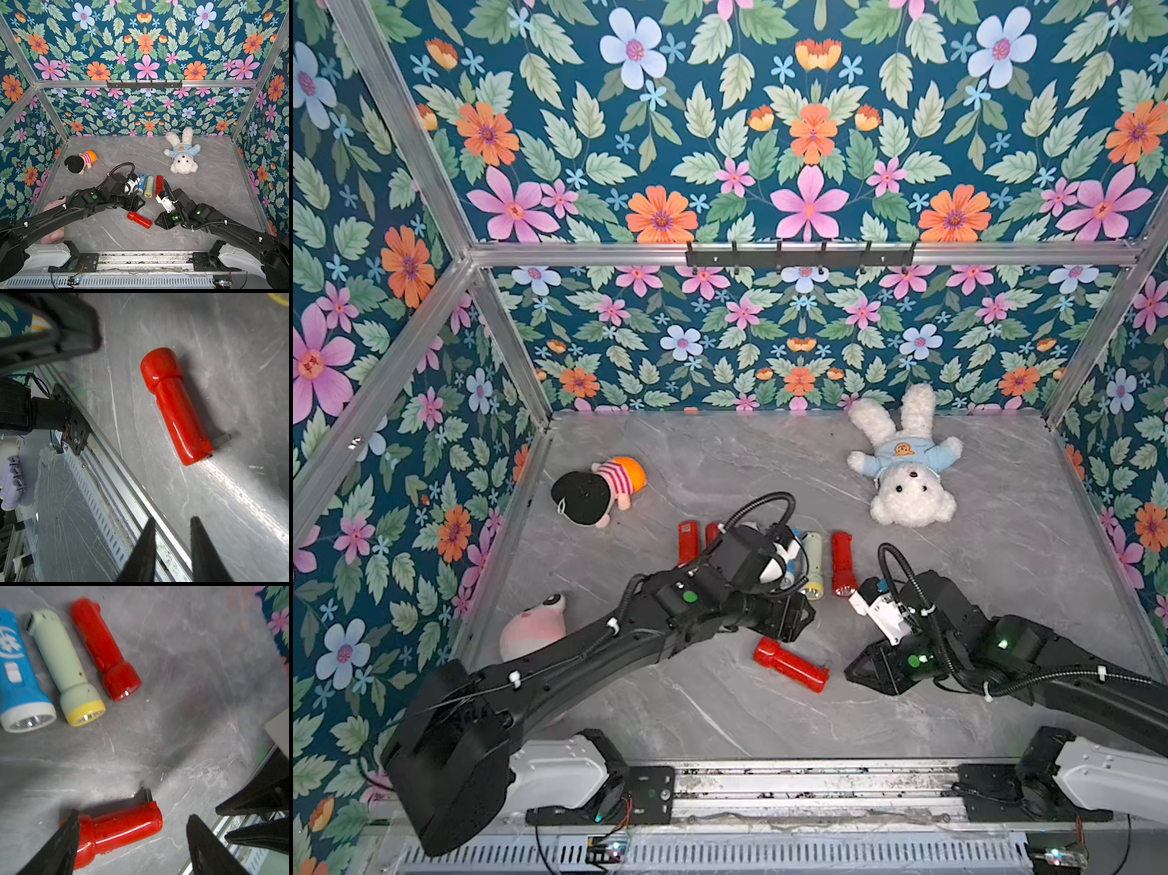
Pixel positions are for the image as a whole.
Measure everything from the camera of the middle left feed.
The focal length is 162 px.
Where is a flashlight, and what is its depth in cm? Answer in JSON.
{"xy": [177, 408], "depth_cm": 16.4}
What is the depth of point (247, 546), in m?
0.156
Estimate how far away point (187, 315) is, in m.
0.198
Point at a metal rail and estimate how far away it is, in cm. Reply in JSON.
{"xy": [130, 493], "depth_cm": 25.5}
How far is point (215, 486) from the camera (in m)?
0.175
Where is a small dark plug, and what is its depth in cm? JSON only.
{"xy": [221, 439], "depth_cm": 17.1}
